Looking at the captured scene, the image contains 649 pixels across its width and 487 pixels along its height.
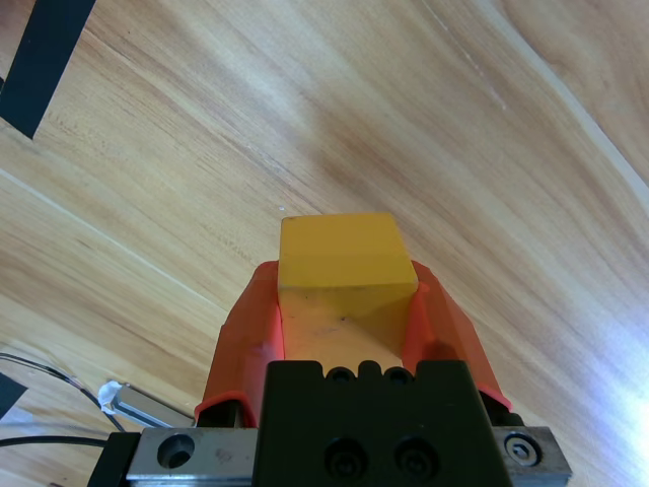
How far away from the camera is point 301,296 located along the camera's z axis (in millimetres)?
121

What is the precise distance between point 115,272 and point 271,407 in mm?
212

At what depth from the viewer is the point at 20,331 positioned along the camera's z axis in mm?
278

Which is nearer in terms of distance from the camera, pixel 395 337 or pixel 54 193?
pixel 395 337

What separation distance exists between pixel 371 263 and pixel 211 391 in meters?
0.060

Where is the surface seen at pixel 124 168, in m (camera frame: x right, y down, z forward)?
(-0.106, -0.044, 0.210)

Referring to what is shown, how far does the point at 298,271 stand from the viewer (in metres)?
0.124

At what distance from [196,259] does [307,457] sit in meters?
0.191

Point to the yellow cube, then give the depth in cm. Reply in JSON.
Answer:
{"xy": [343, 257], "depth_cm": 12.8}

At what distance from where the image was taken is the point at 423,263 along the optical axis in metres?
0.233

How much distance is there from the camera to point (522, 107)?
184 millimetres

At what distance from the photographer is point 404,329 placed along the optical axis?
130 millimetres

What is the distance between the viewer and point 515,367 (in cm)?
27.6

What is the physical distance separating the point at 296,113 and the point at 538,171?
126 mm

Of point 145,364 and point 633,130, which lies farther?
point 145,364

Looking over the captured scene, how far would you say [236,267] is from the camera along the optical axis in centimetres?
24.0

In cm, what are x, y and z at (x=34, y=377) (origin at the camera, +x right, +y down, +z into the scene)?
(-22.4, 9.7, 30.4)
